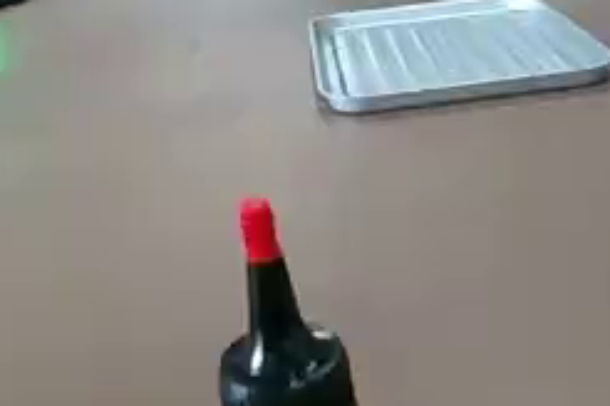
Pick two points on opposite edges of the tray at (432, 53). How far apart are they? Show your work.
Physical size ≈ 20.1 cm
Edge pixels: (313, 68), (586, 34)
Apparent size = √((586 − 313)² + (68 − 34)²) = 275 px
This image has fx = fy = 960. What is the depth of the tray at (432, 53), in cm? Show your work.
Depth = focal length × physical size / apparent size = 960 × 20.1 / 275 = 70.2 cm
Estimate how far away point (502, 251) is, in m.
0.414
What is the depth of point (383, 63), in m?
0.714
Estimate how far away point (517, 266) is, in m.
0.400
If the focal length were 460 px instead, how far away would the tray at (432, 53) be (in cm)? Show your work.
Depth = focal length × physical size / apparent size = 460 × 20.1 / 275 = 33.6 cm
